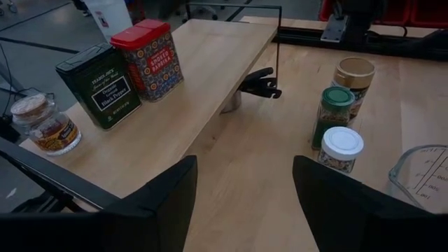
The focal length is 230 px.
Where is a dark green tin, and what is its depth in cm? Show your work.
Pixel: (103, 85)
Endpoints: (78, 100), (125, 65)
Span in the image = √((125 - 78)² + (100 - 65)²) = 59 px
True span ≈ 6.3 cm
Depth = focal length · true span / span in the image = 230 · 6.3 / 59 = 24.6 cm
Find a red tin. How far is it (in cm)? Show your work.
Pixel: (150, 51)
Endpoints: (135, 25), (170, 90)
Span in the image = √((170 - 135)² + (90 - 25)²) = 74 px
True span ≈ 8.9 cm
Depth = focal length · true span / span in the image = 230 · 8.9 / 74 = 27.7 cm
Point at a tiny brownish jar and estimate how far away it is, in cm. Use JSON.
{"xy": [46, 125], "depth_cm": 23.1}
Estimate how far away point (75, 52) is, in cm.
261.2
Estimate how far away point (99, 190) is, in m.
0.176
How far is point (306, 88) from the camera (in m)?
0.518
